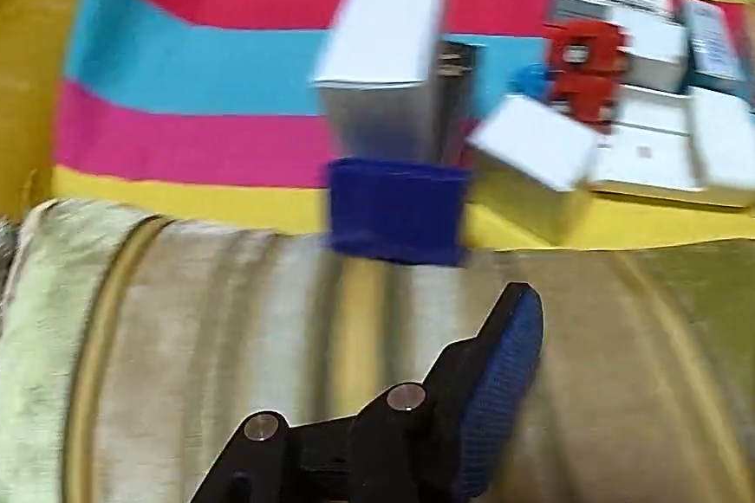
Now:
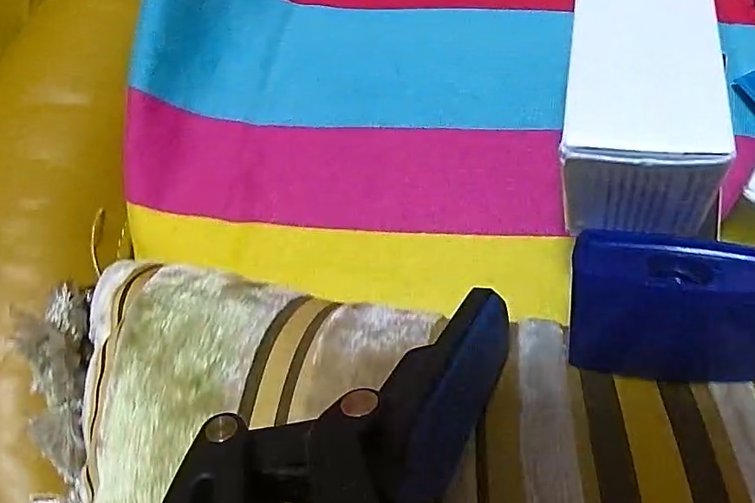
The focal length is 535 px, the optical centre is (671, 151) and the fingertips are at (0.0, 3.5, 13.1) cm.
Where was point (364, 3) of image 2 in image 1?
[237, 25]
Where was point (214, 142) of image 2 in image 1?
[121, 123]
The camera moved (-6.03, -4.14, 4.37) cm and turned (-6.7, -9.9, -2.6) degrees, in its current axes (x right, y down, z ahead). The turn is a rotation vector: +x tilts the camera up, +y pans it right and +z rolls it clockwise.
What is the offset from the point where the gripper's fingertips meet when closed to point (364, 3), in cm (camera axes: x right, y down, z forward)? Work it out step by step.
In image 1: (237, 25)
Lens distortion: too large to triangulate
Depth by eye ≈ 20.3 cm
Right of the camera ≈ -13.7 cm
Down from the camera ≈ -6.6 cm
Offset = (right, down, depth) - fingertips = (-13.7, -6.6, 20.3) - (0.0, 3.5, 13.1) = (-13.7, -10.1, 7.2) cm
If I closed now, would that point be between the fingertips? no
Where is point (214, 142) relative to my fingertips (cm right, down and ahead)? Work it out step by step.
In image 1: (121, 123)
Lens distortion: too large to triangulate
Depth by eye ≈ 14.8 cm
Right of the camera ≈ -17.4 cm
Down from the camera ≈ -0.3 cm
Offset = (right, down, depth) - fingertips = (-17.4, -0.3, 14.8) - (0.0, 3.5, 13.1) = (-17.4, -3.8, 1.7) cm
If I closed now, would that point be between the fingertips? no
